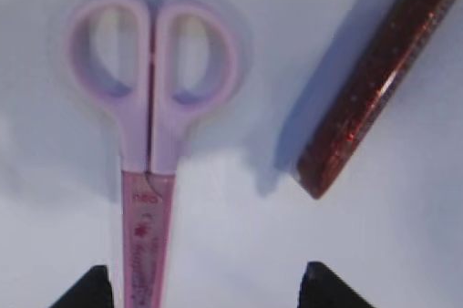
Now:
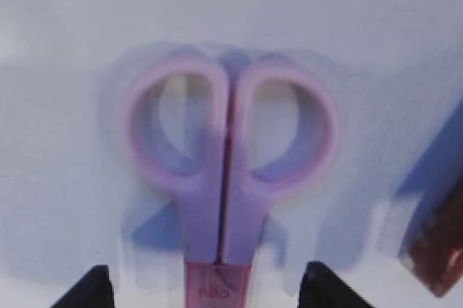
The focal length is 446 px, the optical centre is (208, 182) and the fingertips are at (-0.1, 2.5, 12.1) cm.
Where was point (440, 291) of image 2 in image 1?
[317, 193]
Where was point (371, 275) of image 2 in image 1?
[269, 188]
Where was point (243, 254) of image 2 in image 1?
[168, 166]
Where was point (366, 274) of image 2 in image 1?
[264, 187]
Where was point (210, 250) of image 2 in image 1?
[141, 161]
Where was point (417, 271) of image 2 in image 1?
[302, 181]
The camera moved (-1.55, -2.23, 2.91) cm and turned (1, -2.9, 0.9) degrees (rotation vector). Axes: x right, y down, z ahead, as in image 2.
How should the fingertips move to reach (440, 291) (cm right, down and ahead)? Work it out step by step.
In image 1: (317, 193)
Lens distortion: small
With the camera's turn undone = (317, 193) rotated by (-1, 2.9, -0.9) degrees = (342, 199)
Disparity in x = 342 - 440 = -98 px
Pixels from centre = 342 - 208 = 134 px
Depth = (focal length * move right - pixels from centre * move ahead) / disparity = (446 * (-1.55) - 134 * 2.91) / (-98) = (-691.3 - 389.94) / (-98) = -1081.24 / (-98) = 11.0 cm
Right of the camera = (x - centre x) * depth / focal length = (440 - 208) * 11.0 / 446 = 5.7 cm
Down from the camera = (y - centre y) * depth / focal length = (291 - 182) * 11.0 / 446 = 2.7 cm
From the fingertips = (right, down, depth) - fingertips = (5.7, 2.7, 11.0) - (-0.1, 2.5, 12.1) = (5.8, 0.2, -1.1) cm
Is that point where the fingertips would close? no
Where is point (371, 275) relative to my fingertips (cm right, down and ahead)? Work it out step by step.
In image 1: (269, 188)
Lens distortion: small
With the camera's turn undone = (269, 188) rotated by (-1, 2.9, -0.9) degrees = (292, 195)
Disparity in y = 195 - 275 = -80 px
Pixels from centre = 195 - 182 = 13 px
Depth = (focal length * move down - pixels from centre * move ahead) / disparity = (446 * (-2.23) - 13 * 2.91) / (-80) = (-994.58 - 37.83) / (-80) = -1032.41 / (-80) = 12.9 cm
Right of the camera = (x - centre x) * depth / focal length = (371 - 208) * 12.9 / 446 = 4.7 cm
Down from the camera = (y - centre y) * depth / focal length = (275 - 182) * 12.9 / 446 = 2.7 cm
From the fingertips = (right, down, depth) - fingertips = (4.7, 2.7, 12.9) - (-0.1, 2.5, 12.1) = (4.8, 0.2, 0.8) cm
Is that point where the fingertips would close? maybe
